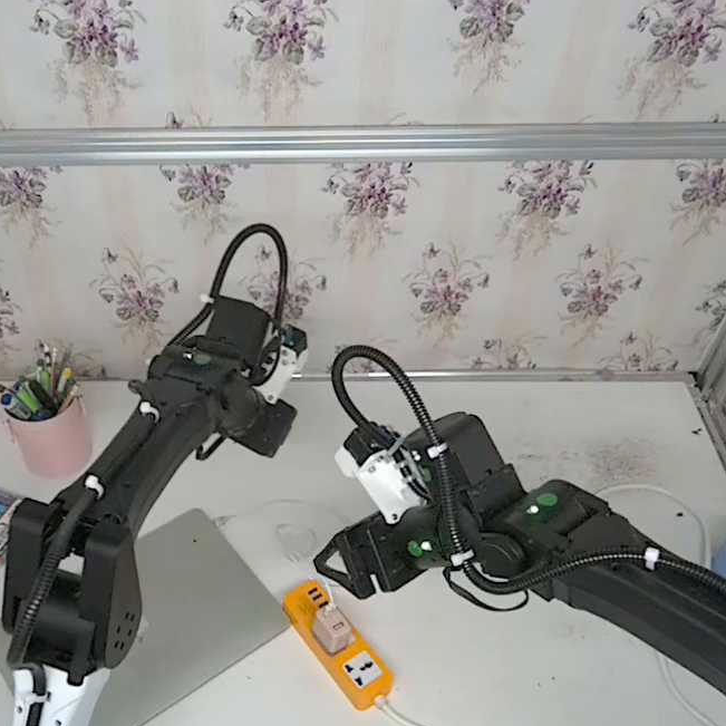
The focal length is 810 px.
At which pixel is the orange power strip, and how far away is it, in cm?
(359, 674), 89.3 cm
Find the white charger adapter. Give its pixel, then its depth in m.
(334, 628), 0.876 m
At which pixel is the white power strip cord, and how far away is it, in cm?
(408, 720), 88.8 cm
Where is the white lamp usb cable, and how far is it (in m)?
(610, 487), 1.097 m
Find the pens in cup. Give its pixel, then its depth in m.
(52, 389), 1.050 m
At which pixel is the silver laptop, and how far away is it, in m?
(193, 577), 1.008 m
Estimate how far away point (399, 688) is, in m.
0.914
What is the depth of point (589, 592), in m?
0.562
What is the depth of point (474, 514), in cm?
64.0
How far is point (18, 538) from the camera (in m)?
0.609
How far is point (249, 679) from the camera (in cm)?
92.0
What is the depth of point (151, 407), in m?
0.685
